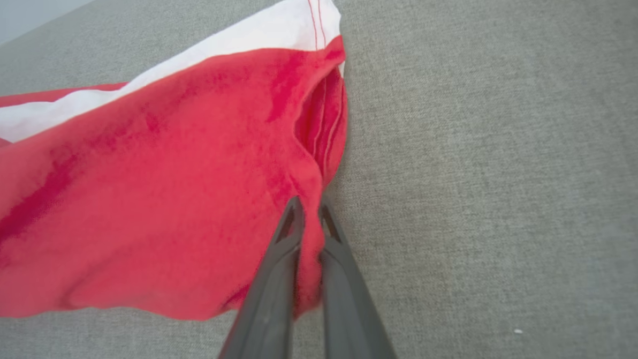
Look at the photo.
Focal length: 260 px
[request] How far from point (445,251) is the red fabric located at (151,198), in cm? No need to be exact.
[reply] 15
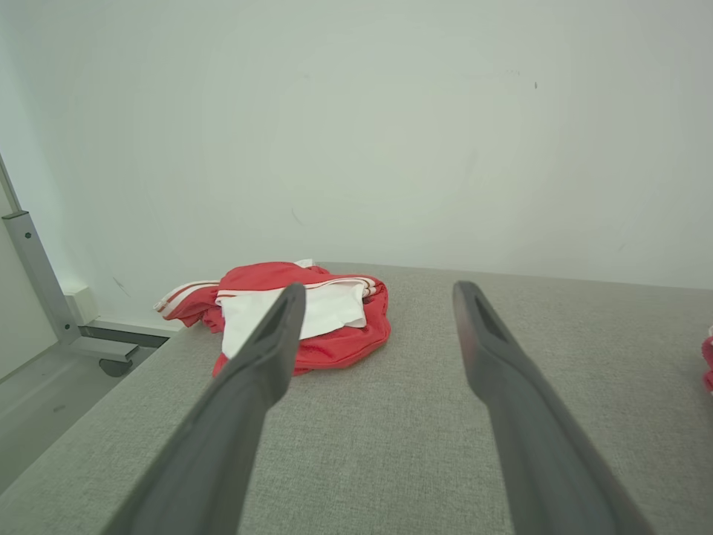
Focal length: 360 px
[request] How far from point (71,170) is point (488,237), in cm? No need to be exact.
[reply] 87
